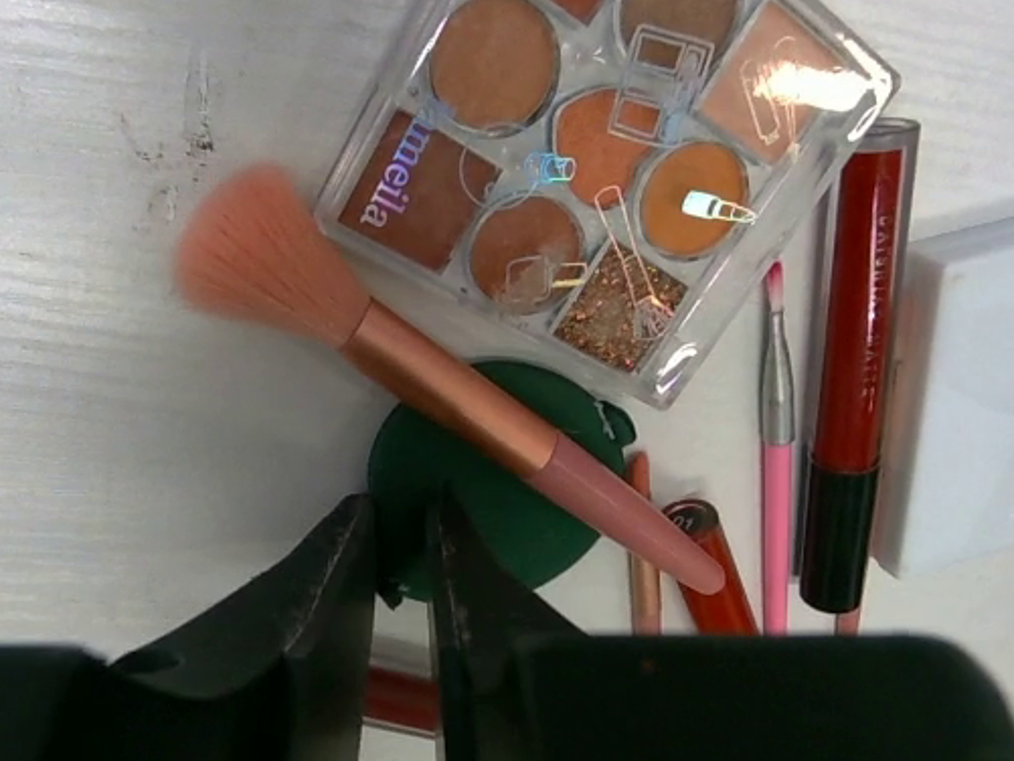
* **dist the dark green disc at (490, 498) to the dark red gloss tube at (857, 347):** 7.4 centimeters
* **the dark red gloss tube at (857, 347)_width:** 1.2 centimeters
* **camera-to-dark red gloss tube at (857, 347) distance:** 14.5 centimeters
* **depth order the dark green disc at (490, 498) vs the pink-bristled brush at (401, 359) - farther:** the dark green disc
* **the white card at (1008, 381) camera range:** 15.5 centimeters
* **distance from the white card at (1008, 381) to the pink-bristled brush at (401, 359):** 12.4 centimeters
